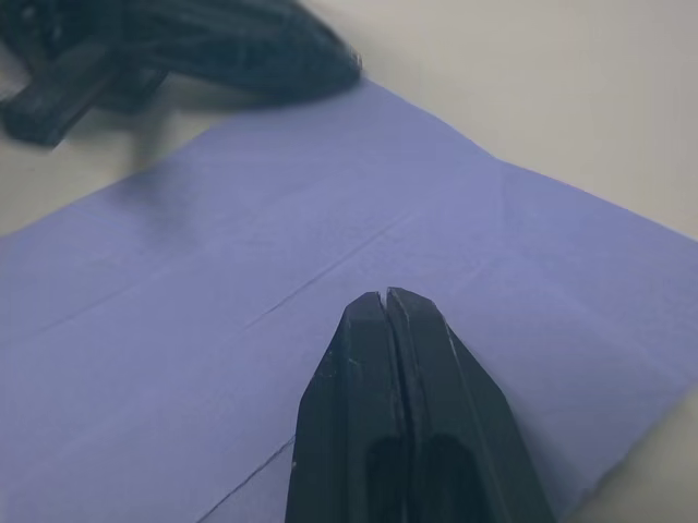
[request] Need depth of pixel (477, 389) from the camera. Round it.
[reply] That's 0.06 m.
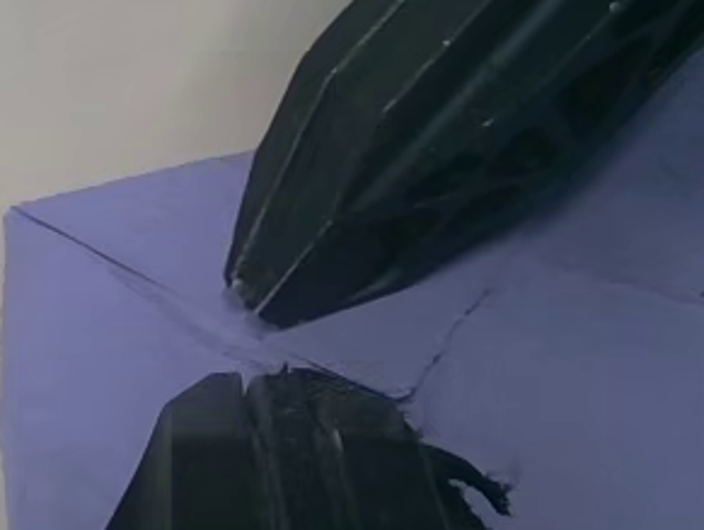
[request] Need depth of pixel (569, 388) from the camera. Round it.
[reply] That's 0.10 m.
